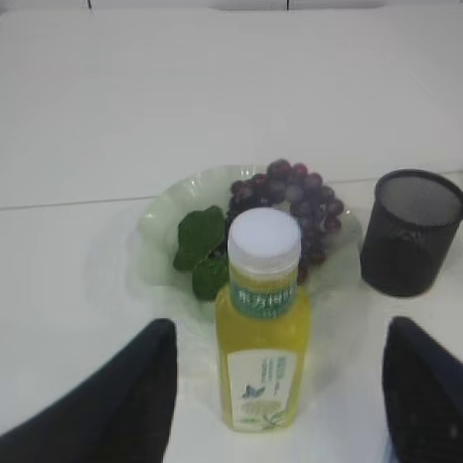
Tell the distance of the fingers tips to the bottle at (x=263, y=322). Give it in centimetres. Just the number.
17.4
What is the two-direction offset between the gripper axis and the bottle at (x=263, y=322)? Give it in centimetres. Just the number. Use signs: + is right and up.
(-0.8, -8.8)
